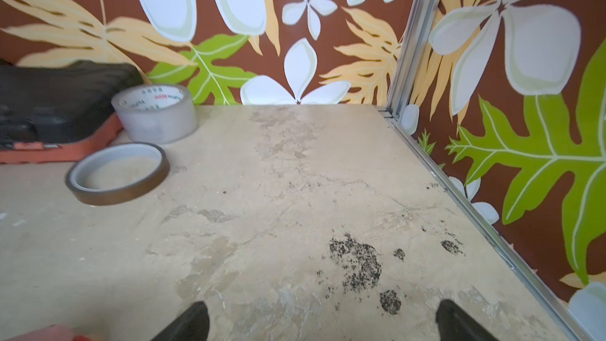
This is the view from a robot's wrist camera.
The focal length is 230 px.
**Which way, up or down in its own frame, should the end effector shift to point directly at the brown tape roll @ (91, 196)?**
Down

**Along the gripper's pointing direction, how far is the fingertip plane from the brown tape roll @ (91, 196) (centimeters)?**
About 14.2 centimeters

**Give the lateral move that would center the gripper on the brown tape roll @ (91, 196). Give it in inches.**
Left by 9.0 inches

